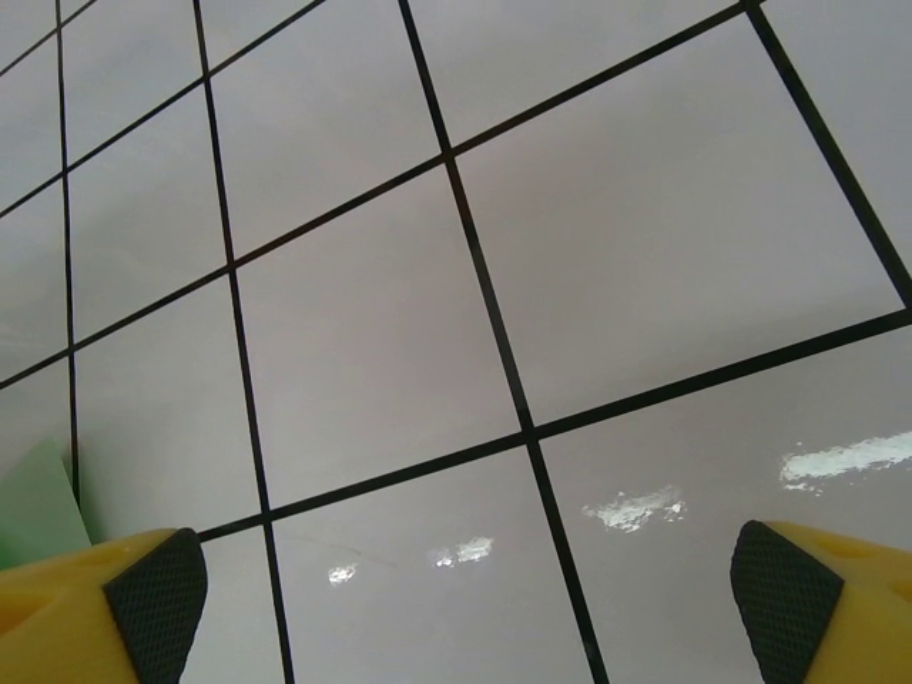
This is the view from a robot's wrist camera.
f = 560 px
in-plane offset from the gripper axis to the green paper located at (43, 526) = Left 18.1 cm, down 10.5 cm.
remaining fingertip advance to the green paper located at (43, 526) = 11.3 cm.
